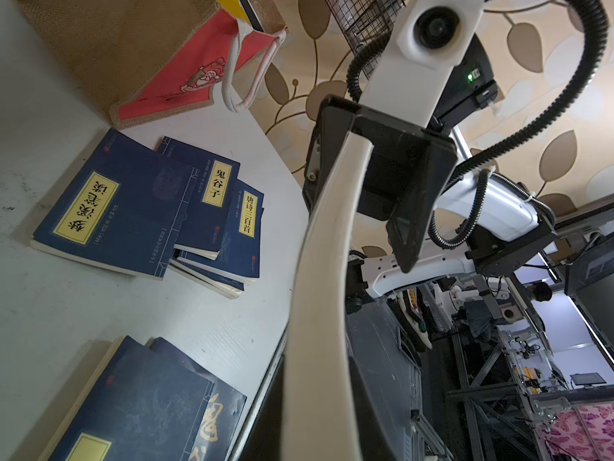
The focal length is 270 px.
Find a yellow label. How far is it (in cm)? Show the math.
Pixel: (76, 227)
Edges: (68, 239), (105, 178)
Size in pixels = √((105 - 68)² + (239 - 178)²) = 71 px
True size ≈ 8.4 cm
Distance from the camera = focal length × true size / size in pixels = 270 × 8.4 / 71 = 31.9 cm
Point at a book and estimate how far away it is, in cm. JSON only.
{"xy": [111, 225], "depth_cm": 32.6}
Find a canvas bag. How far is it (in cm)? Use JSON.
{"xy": [146, 39], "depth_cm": 34.2}
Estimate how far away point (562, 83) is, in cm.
57.1
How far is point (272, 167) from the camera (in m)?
0.695
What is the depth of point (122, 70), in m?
0.370
